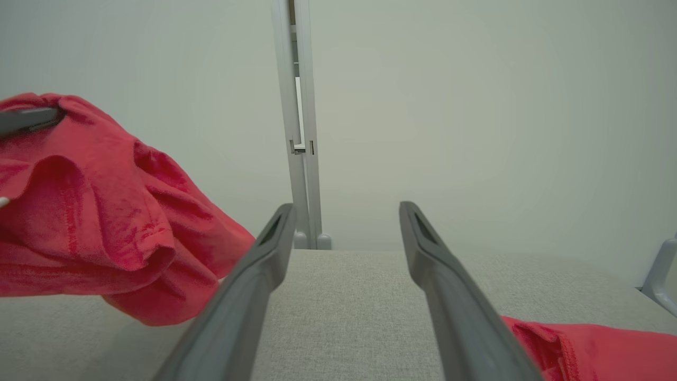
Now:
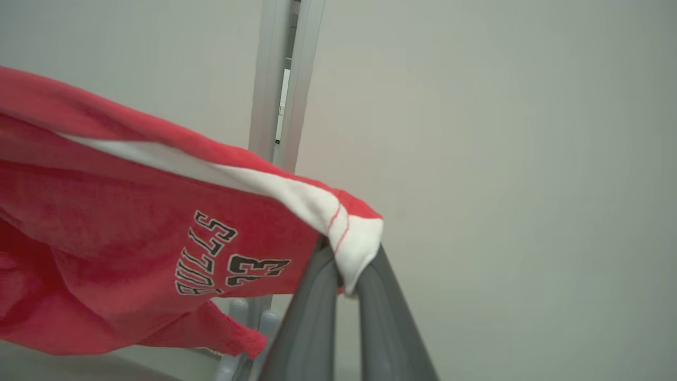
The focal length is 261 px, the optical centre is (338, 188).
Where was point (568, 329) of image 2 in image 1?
[545, 192]
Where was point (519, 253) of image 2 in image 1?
[488, 145]
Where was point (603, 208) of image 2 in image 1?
[533, 97]
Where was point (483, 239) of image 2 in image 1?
[460, 142]
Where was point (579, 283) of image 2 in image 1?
[538, 154]
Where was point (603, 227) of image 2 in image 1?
[538, 110]
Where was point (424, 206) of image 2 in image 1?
[415, 130]
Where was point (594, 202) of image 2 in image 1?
[525, 95]
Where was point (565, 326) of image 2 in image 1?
[541, 190]
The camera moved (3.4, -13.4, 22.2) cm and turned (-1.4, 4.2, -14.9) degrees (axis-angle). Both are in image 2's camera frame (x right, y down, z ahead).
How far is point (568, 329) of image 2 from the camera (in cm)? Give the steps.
Same point in image 1: (545, 192)
Lens distortion: too large to triangulate
Depth ≈ 45.0 cm
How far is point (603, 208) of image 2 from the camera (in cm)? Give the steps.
Same point in image 1: (533, 97)
Lens distortion: too large to triangulate
Depth ≈ 37.6 cm
